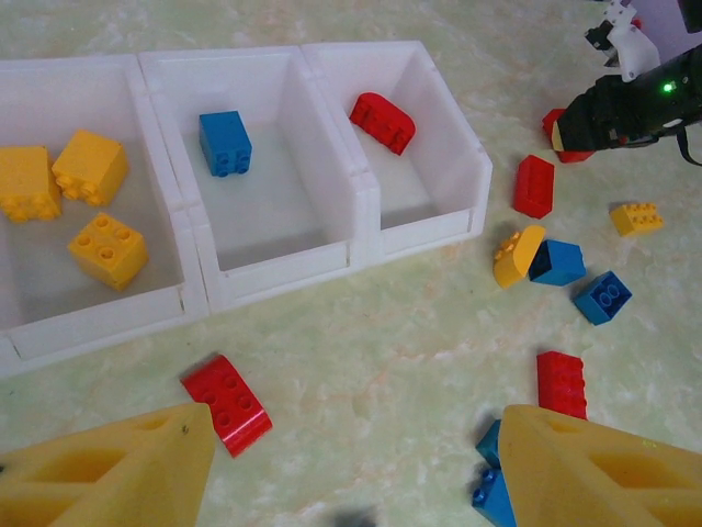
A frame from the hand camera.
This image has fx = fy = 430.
Q: To shift a digital zoom from framing the orange lego located at (30, 197) to framing the blue lego located at (225, 143), which horizontal direction must the view pan in the image, left or right?
A: right
Q: Should someone behind the camera, looking the same way, grab the blue lego located at (225, 143) with their left or right hand if they want to reach across their body?
A: right
Q: A gripper sweeps horizontally across the image from the right edge to the left edge. Which does it pass first, the red lego located at (239, 417) or the orange lego located at (30, 197)?
A: the red lego
